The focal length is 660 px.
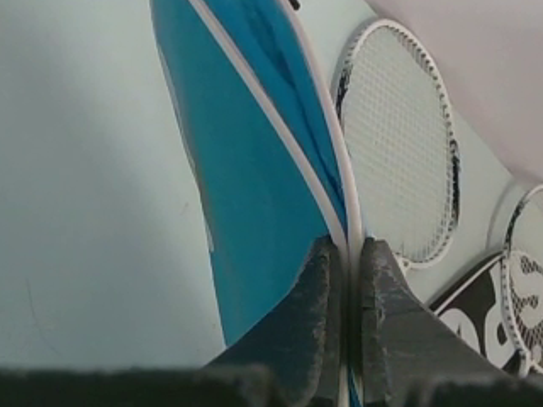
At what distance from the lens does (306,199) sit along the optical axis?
0.15 m

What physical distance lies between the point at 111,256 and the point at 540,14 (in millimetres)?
435

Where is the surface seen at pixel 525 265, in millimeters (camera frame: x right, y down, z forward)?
(291, 72, 734)

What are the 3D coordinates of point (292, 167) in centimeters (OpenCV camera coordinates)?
(0.5, -0.9, 15.6)

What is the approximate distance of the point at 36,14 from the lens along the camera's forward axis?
379 millimetres

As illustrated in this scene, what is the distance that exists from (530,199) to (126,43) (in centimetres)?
53.9

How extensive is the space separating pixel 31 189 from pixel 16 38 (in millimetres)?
81

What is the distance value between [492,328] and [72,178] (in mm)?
465

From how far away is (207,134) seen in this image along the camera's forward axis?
0.626 ft

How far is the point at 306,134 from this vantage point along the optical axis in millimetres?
151

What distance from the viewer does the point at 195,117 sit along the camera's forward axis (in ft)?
0.64

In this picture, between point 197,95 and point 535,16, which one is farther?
point 535,16

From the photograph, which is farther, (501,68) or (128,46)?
(501,68)

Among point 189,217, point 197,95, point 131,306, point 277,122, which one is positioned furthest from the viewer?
point 189,217

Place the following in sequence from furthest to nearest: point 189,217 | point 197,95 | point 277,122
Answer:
point 189,217, point 197,95, point 277,122

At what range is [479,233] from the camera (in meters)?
0.70

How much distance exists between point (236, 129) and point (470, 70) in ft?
1.79

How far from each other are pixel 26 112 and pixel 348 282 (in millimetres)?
293

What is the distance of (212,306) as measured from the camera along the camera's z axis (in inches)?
17.10

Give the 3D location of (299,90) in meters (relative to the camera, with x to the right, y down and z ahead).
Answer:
(0.007, -0.026, 0.154)

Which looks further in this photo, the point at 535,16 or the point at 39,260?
the point at 535,16

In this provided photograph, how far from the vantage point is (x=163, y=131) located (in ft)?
1.40

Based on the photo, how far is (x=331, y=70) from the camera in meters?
0.56
